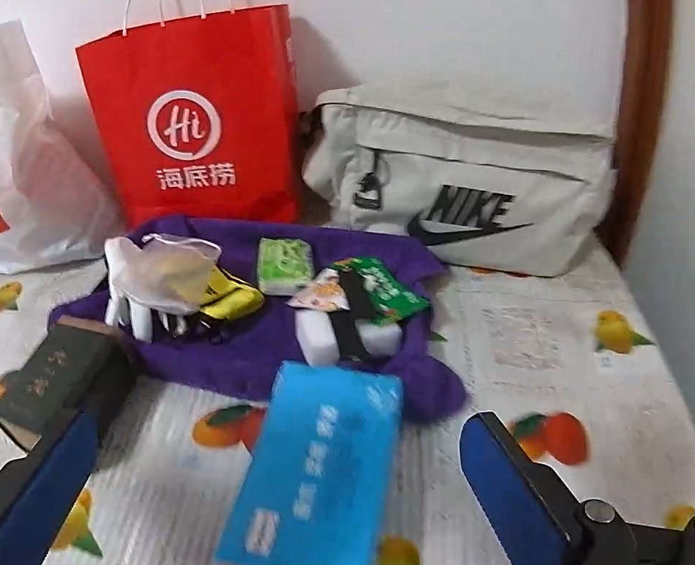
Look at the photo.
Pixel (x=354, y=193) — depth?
About 0.477 metres.
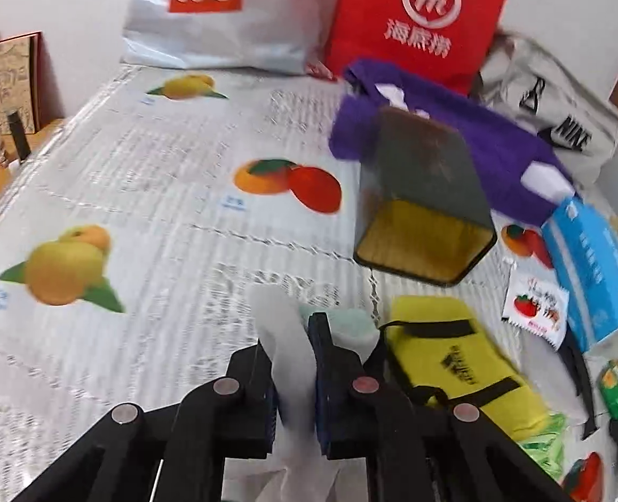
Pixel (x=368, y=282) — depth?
About 0.207 metres.
